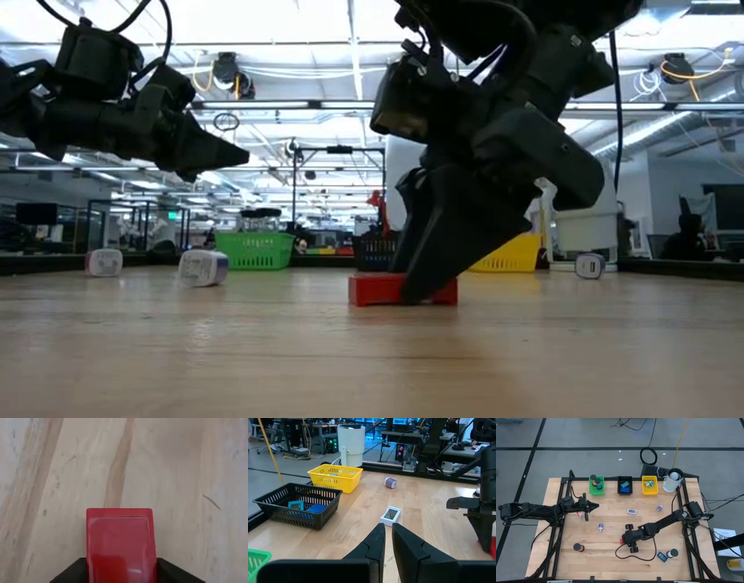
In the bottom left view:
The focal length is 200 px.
How far into the scene is the red rectangular block at x=122, y=568, counting from the camera? Answer in a sentence.

Relative to the camera, the red rectangular block at x=122, y=568 sits at a depth of 9 cm.

